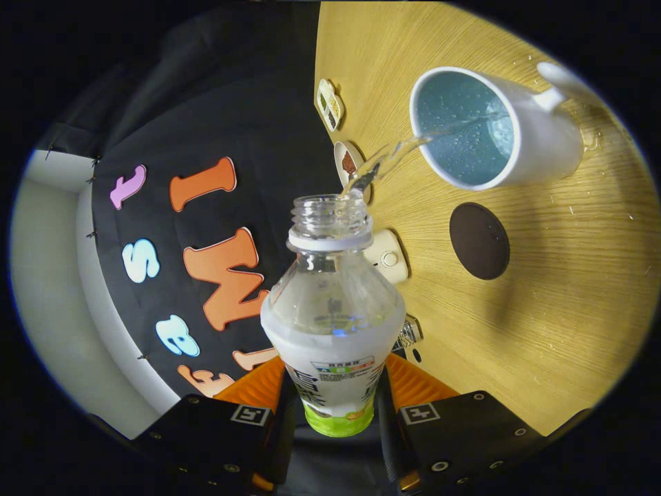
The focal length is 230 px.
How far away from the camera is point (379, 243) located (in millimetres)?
423

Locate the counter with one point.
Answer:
(566, 289)

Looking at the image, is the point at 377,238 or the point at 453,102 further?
the point at 377,238

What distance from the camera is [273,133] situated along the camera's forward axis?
68.5 centimetres

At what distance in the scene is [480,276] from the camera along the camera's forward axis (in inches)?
8.53

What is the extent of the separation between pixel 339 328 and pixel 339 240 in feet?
0.119

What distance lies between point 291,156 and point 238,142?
219 millimetres

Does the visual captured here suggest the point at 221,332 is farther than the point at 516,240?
Yes

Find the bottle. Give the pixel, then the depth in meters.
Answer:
(332,324), 0.076 meters

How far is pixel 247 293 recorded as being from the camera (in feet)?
2.325

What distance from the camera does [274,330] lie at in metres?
0.081

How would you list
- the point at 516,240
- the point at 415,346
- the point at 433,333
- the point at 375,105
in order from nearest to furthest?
the point at 516,240, the point at 375,105, the point at 433,333, the point at 415,346

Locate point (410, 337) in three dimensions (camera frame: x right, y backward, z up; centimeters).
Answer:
(17.9, -44.5, -22.8)

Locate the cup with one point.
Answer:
(496,131)

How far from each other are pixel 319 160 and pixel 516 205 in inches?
25.72

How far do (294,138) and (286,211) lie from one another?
0.978 feet

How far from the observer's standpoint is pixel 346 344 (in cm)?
7.3

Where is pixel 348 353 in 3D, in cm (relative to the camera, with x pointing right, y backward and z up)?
(0.6, -7.4, -4.4)

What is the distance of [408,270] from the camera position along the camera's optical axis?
0.426 metres

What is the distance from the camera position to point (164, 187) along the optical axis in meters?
0.681
